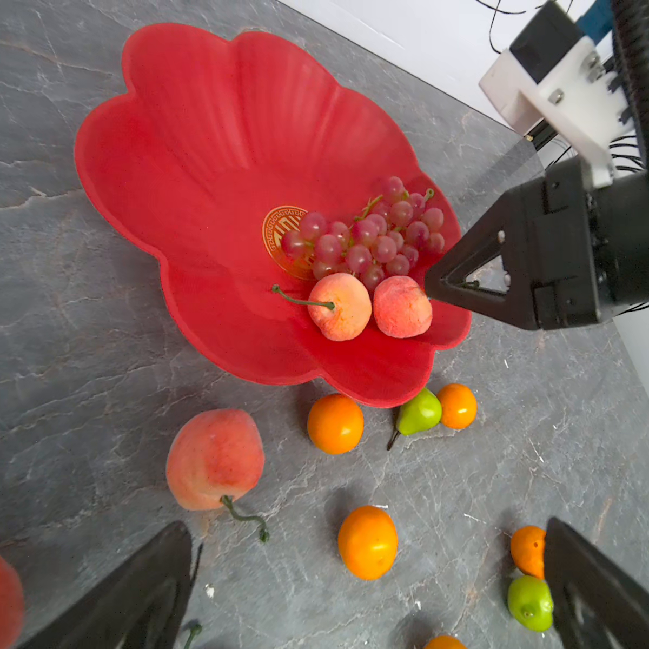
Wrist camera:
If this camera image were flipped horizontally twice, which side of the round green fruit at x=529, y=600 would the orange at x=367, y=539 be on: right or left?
left
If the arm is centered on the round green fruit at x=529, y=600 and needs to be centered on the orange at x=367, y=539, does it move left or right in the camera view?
left
